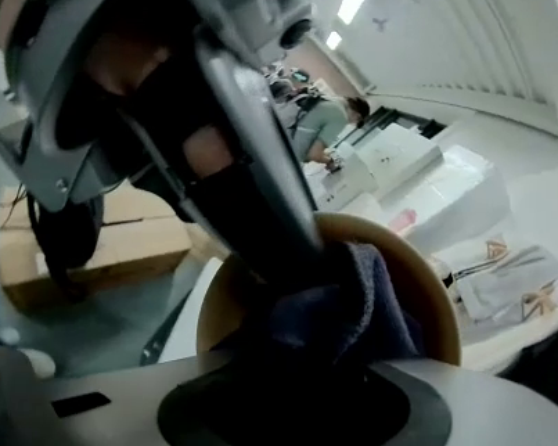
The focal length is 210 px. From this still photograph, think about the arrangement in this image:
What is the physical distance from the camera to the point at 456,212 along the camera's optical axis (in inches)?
33.74

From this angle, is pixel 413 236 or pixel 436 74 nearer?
pixel 413 236

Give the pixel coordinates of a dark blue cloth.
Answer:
(374, 287)

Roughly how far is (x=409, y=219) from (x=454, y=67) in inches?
83.49

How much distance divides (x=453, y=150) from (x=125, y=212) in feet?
6.42

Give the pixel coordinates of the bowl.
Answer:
(434, 284)

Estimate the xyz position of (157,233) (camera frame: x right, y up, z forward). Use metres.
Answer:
(-0.621, -0.046, 1.007)

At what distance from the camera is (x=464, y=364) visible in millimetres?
389

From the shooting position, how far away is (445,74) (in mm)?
1725

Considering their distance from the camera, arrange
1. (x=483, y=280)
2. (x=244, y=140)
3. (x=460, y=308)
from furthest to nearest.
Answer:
1. (x=460, y=308)
2. (x=483, y=280)
3. (x=244, y=140)

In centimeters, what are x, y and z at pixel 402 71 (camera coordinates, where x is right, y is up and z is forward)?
(183.5, 243.4, 255.6)

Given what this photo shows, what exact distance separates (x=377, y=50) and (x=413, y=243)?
3.38 metres

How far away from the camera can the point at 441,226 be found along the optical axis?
914 millimetres

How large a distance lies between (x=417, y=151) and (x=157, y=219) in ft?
5.37

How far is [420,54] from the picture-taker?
1857 mm

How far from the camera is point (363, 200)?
4.302ft

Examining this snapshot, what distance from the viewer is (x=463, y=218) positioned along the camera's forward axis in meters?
0.86

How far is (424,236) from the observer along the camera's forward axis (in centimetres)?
96.2

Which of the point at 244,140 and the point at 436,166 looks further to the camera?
the point at 436,166
